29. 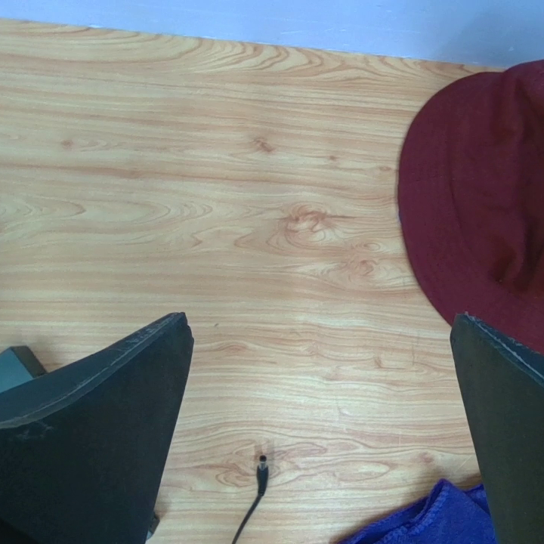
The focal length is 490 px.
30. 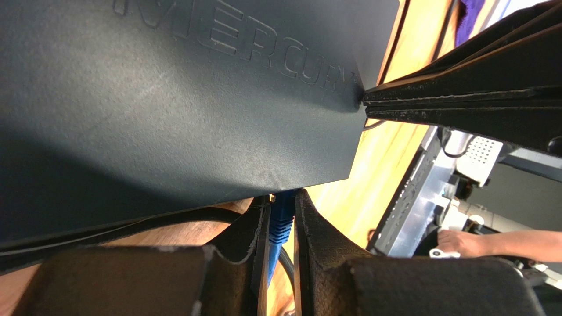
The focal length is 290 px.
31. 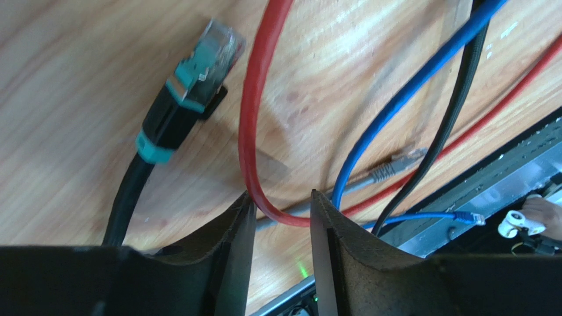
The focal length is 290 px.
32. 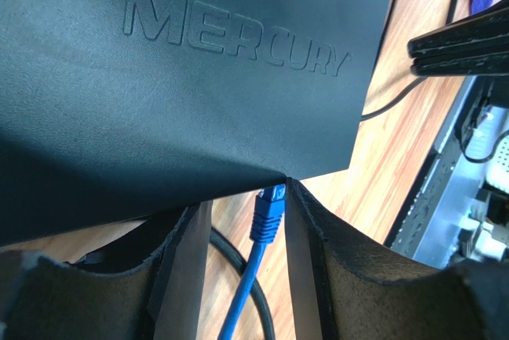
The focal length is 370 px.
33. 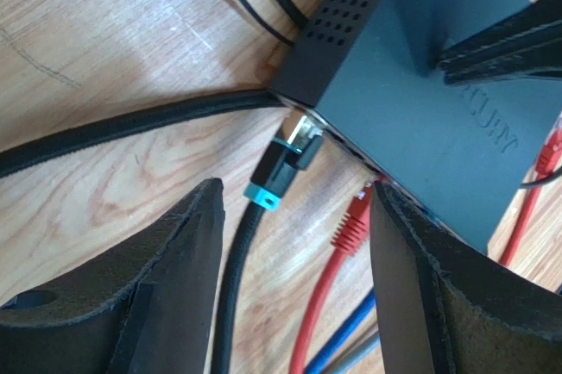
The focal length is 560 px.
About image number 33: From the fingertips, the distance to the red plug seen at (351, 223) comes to 8.0 centimetres.
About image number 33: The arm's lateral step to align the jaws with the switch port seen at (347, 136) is 1.7 centimetres to the right.
